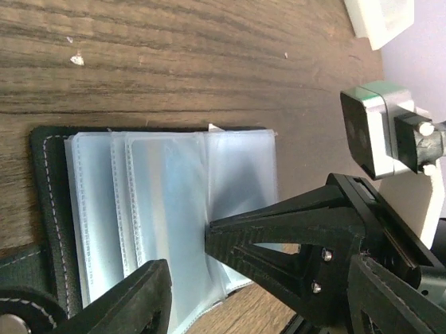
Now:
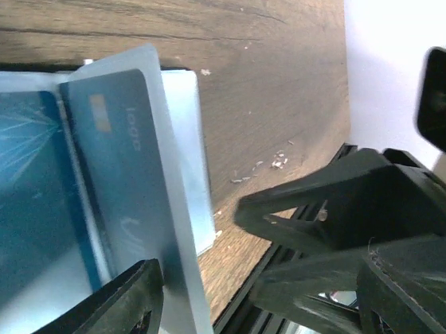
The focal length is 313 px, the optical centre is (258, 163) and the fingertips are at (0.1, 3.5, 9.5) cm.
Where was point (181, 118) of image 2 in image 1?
[263, 167]
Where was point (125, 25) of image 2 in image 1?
[229, 103]
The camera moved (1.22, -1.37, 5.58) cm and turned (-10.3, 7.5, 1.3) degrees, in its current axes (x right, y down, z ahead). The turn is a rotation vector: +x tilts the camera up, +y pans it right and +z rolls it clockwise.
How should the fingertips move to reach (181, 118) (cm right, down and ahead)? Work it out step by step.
In image 1: (263, 167)
Lens distortion: small
Corrected for the turn = (263, 167) rotated by (10.3, -7.5, -1.3) degrees = (221, 110)
Disparity in x = 221 - 181 = 40 px
Pixels from centre = 221 - 258 = -37 px
Depth = (focal length · move right - pixels from centre · move ahead) / disparity = (313 · 1.22 - (-37) · 5.58) / 40 = (381.86 - (-206.46)) / 40 = 588.32 / 40 = 14.7 cm
Right of the camera = (x - centre x) · depth / focal length = (181 - 258) · 14.7 / 313 = -3.6 cm
Down from the camera = (y - centre y) · depth / focal length = (118 - 163) · 14.7 / 313 = -2.1 cm
From the fingertips = (right, down, depth) - fingertips = (-3.6, -2.1, 14.7) - (0.1, 3.5, 9.5) = (-3.7, -5.6, 5.2) cm
Would the fingertips close on that exact spot? no
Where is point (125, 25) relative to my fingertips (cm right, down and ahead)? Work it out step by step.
In image 1: (229, 103)
Lens distortion: small
Corrected for the turn = (229, 103) rotated by (10.3, -7.5, -1.3) degrees = (182, 41)
Disparity in x = 182 - 125 = 57 px
Pixels from centre = 182 - 258 = -76 px
Depth = (focal length · move right - pixels from centre · move ahead) / disparity = (313 · 1.22 - (-76) · 5.58) / 57 = (381.86 - (-424.08)) / 57 = 805.94 / 57 = 14.1 cm
Right of the camera = (x - centre x) · depth / focal length = (125 - 258) · 14.1 / 313 = -6.0 cm
Down from the camera = (y - centre y) · depth / focal length = (25 - 163) · 14.1 / 313 = -6.2 cm
From the fingertips = (right, down, depth) - fingertips = (-6.0, -6.2, 14.1) - (0.1, 3.5, 9.5) = (-6.1, -9.7, 4.6) cm
Would the fingertips close on that exact spot? no
